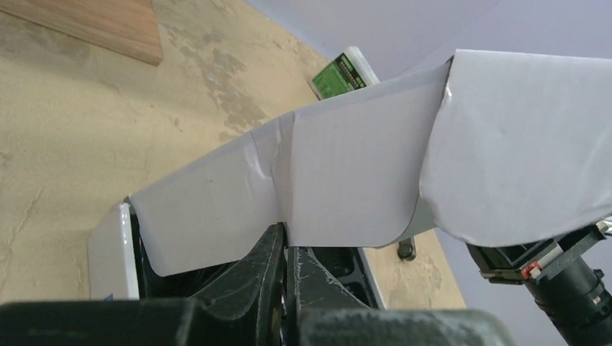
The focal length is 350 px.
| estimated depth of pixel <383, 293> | 503 millimeters |
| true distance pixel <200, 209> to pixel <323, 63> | 672 millimeters |
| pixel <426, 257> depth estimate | 684 millimeters |
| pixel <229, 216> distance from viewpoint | 154 millimeters |
